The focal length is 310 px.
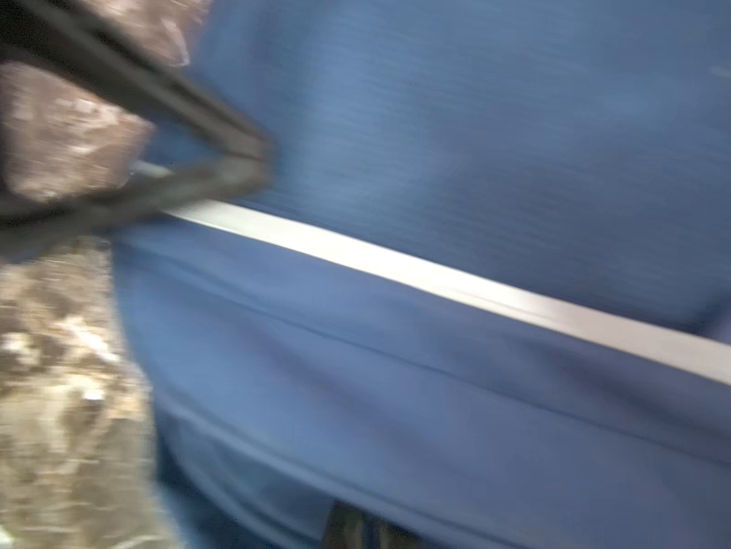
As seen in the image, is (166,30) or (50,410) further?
(166,30)

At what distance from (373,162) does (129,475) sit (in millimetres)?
209

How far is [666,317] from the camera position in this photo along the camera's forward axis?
0.082 meters

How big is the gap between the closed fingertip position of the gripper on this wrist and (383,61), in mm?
113

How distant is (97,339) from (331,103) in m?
0.203

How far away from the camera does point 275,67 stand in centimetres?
10.2

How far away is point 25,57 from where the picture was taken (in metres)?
0.074

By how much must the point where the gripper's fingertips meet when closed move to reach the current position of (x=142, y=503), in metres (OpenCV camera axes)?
(-0.122, 0.067, 0.075)

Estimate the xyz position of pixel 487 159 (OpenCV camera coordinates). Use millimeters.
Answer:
(36, -32, 90)

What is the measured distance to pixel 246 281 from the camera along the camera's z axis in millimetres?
83

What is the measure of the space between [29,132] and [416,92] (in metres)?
0.303

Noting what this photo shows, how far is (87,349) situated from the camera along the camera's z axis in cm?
19.0

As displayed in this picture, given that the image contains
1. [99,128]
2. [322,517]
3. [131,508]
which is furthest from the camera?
[99,128]

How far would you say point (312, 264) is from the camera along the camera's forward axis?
0.083 m

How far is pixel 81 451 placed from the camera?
177 millimetres

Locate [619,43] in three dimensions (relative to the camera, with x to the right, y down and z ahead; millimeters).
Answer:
(77, -66, 93)

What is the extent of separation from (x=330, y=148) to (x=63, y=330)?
0.218 m

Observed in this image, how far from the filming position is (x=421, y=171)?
0.293 feet

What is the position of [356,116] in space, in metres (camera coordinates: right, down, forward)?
(-0.003, -0.044, 0.092)

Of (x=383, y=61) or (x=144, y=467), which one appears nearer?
(x=383, y=61)

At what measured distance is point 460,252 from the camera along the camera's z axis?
0.086 meters

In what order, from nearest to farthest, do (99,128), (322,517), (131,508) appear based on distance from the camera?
(322,517)
(131,508)
(99,128)

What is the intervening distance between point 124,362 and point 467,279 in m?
0.208

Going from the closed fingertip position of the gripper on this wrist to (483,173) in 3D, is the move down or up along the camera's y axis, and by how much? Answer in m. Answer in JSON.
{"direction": "up", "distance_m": 0.078}

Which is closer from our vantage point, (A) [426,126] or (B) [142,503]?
(A) [426,126]

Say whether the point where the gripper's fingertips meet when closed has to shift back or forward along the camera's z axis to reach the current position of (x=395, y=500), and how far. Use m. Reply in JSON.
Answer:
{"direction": "back", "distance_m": 0.021}

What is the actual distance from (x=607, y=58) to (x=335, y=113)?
83 millimetres
